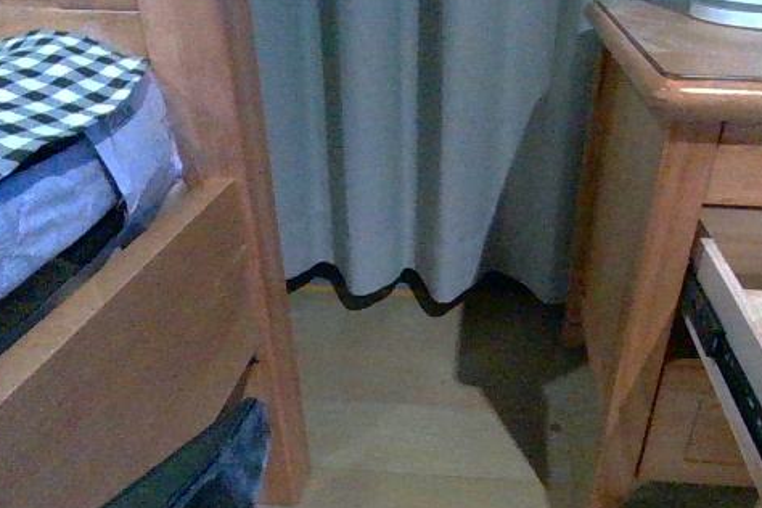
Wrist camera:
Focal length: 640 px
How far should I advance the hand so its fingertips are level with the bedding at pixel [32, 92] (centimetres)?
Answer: 29.7
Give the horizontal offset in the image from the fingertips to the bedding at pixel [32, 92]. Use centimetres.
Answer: 25.6 to the left
